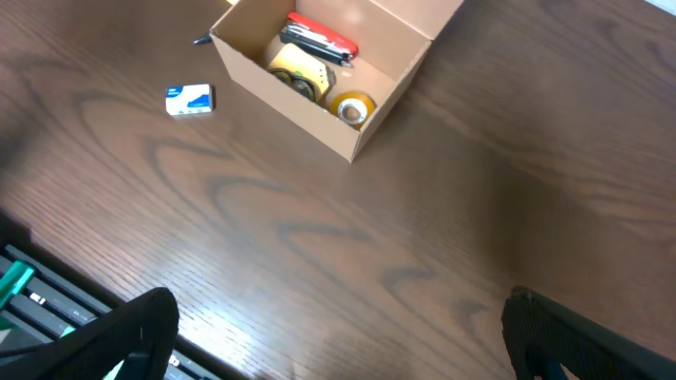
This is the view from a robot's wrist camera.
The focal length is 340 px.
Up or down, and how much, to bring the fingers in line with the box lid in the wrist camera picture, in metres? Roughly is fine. 0.09 m up
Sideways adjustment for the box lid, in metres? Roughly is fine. 0.10 m to the right
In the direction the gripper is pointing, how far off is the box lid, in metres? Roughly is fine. Approximately 0.34 m
